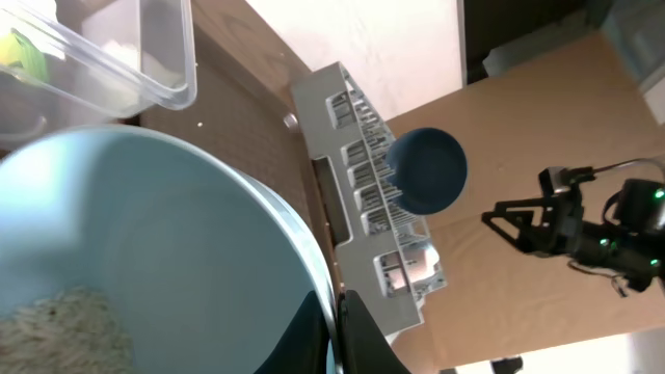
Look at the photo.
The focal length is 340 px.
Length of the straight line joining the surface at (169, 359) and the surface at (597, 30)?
52.2 inches

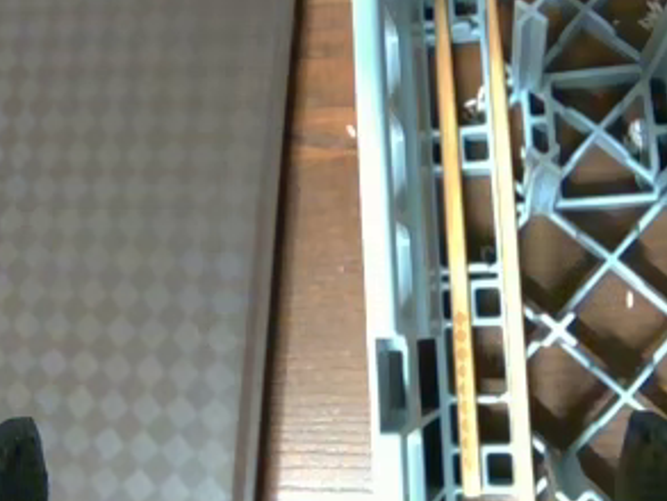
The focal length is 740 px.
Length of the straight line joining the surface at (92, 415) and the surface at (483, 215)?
8.3 inches

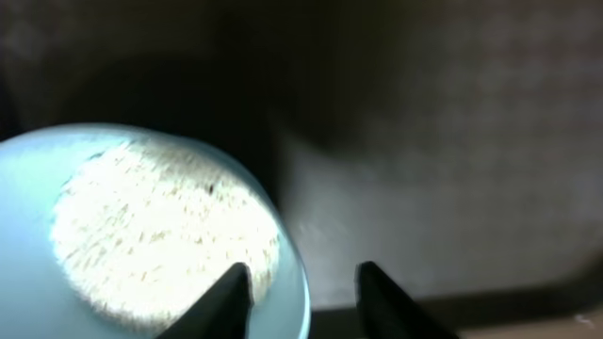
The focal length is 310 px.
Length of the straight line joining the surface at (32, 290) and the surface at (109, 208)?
1.7 inches

